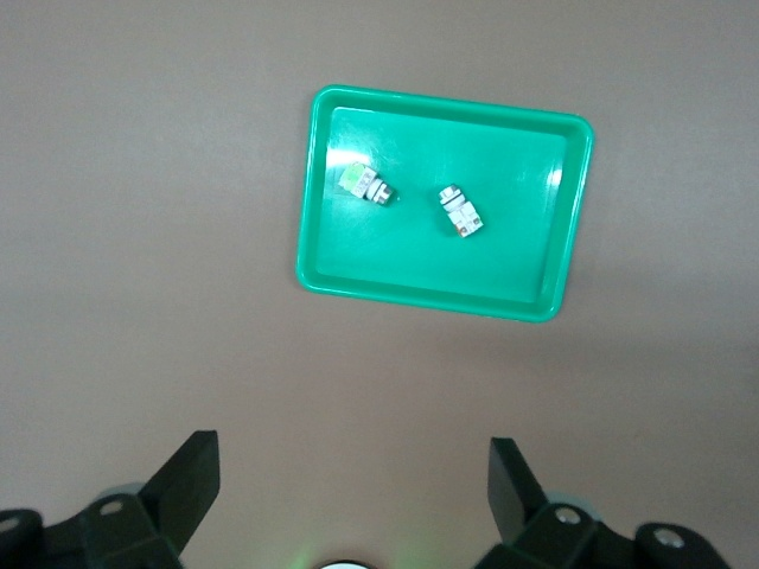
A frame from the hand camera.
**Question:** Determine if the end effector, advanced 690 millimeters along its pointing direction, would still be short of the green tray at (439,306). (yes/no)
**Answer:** No.

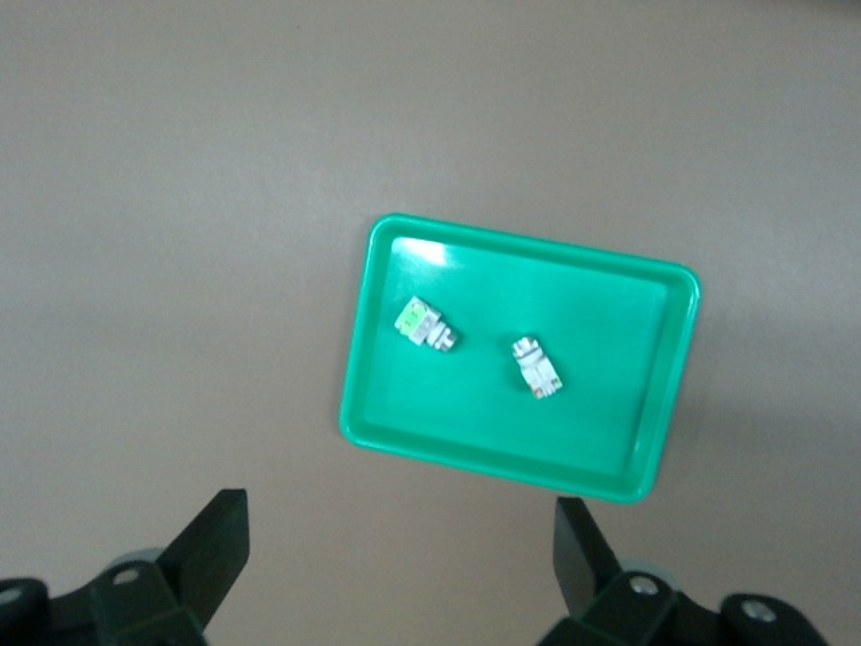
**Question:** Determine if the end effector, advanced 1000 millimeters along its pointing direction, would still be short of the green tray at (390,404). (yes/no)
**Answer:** No.

